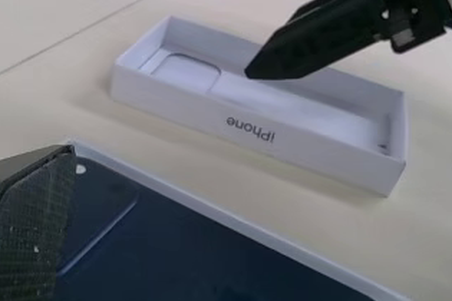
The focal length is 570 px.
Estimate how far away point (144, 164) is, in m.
0.296
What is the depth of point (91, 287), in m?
0.207
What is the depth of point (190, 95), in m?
0.326
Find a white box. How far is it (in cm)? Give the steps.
Location: (352, 115)
Edge pixels: (125, 53), (406, 148)
Apparent span = sqrt((406 - 125)^2 + (148 - 53)^2) = 297 px
Physical span: about 17.9 cm
Distance = focal length * physical span / apparent span = 570 * 17.9 / 297 = 34.4 cm
